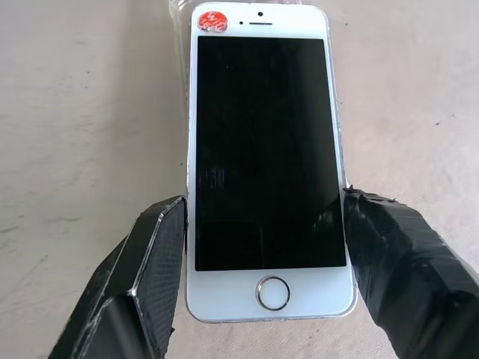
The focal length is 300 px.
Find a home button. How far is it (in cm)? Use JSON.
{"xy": [273, 293], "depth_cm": 9.3}
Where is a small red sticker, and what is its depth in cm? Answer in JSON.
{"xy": [213, 22], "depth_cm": 11.7}
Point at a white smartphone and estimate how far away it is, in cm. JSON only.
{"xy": [268, 258], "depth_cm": 9.5}
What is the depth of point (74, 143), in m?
0.12
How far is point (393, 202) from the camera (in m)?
0.08
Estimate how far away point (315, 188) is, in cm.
10.1
